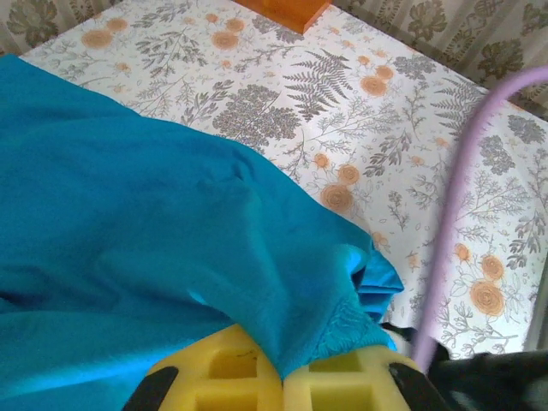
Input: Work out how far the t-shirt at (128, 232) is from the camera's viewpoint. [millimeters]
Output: 314
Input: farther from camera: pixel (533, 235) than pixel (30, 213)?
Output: Yes
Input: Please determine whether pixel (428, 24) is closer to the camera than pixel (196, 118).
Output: No
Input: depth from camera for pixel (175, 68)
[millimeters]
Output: 465
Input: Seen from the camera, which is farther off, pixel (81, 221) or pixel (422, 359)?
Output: pixel (81, 221)
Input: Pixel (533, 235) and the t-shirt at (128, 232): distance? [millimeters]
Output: 481
